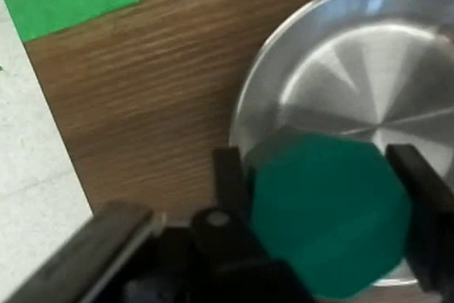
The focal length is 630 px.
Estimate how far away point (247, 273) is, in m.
0.101
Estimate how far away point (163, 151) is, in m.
0.299
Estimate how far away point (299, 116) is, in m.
0.285
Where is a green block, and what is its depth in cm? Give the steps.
Pixel: (331, 217)
Endpoints: (328, 299), (331, 135)
Apparent span = √((331 − 328)² + (299 − 135)²) = 164 px
Real span ≈ 4.1 cm
Distance from the camera = focal length × real span ÷ apparent span = 630 × 4.1 ÷ 164 = 15.8 cm
